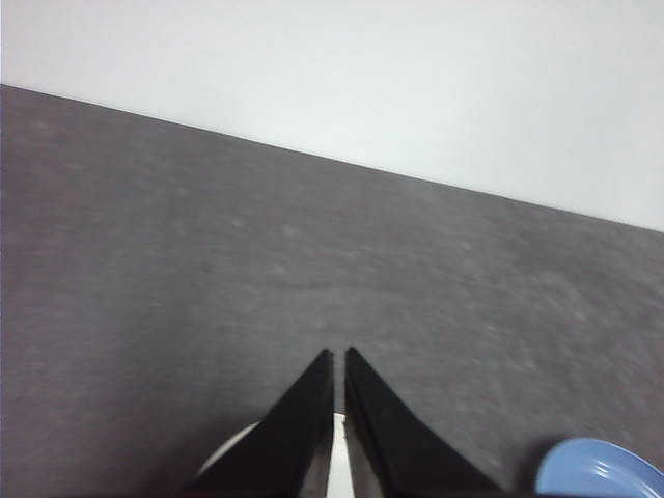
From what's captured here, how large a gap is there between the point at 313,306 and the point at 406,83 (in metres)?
0.374

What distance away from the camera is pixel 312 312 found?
1.610 feet

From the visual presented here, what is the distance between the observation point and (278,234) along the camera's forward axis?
0.568 meters

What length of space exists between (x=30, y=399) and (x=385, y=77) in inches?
22.24

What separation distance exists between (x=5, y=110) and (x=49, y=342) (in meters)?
0.362

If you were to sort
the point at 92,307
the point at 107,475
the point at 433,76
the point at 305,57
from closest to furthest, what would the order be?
1. the point at 107,475
2. the point at 92,307
3. the point at 305,57
4. the point at 433,76

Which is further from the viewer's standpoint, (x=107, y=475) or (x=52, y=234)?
(x=52, y=234)

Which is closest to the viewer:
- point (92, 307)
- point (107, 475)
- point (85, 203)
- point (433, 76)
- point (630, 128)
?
point (107, 475)

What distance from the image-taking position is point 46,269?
0.424m

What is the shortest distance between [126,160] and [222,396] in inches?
13.42

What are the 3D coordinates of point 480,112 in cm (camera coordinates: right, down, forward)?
(21.8, -21.3, 73.2)

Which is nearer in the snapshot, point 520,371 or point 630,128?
point 520,371

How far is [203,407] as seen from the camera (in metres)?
0.376

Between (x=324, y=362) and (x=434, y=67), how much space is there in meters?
0.643

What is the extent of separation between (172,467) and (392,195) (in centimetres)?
50.1

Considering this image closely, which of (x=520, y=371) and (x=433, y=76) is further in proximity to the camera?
(x=433, y=76)

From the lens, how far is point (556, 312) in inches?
25.02

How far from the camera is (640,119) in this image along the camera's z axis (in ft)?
2.573

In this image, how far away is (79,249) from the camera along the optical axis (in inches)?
17.86

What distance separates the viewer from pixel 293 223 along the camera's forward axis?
0.594 meters

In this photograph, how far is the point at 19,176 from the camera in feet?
1.638

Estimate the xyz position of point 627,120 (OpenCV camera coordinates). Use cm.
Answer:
(47.4, -21.3, 78.2)

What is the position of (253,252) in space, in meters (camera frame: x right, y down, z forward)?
(-0.097, 0.003, 0.530)
